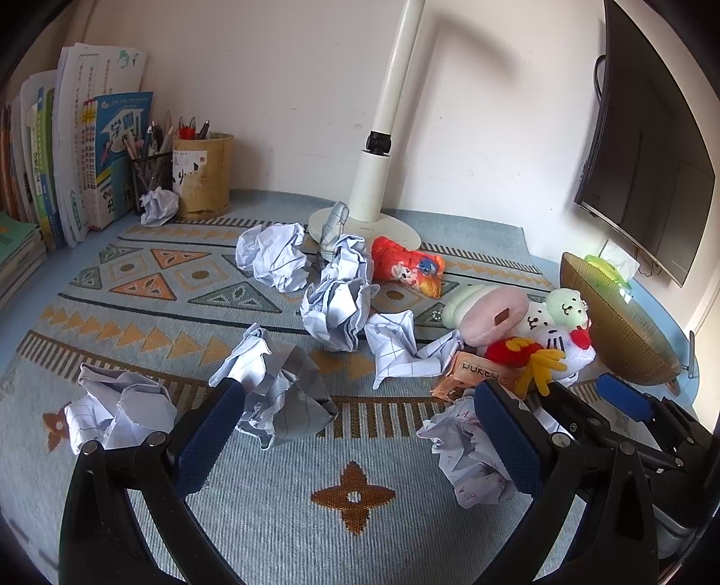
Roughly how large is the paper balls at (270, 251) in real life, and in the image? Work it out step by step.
Real span ≈ 5.8 cm
Opposite edges: (267, 226), (276, 290)
Span in pixels = √((276 - 267)² + (290 - 226)²) = 65 px
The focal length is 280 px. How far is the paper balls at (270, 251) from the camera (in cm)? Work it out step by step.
Distance from the camera = focal length × real span / span in pixels = 280 × 5.8 / 65 = 25.0 cm
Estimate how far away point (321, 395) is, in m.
0.141
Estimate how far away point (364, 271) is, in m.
0.228
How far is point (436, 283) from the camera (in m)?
0.289
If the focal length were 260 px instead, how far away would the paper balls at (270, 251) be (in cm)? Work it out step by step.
Distance from the camera = focal length × real span / span in pixels = 260 × 5.8 / 65 = 23.2 cm
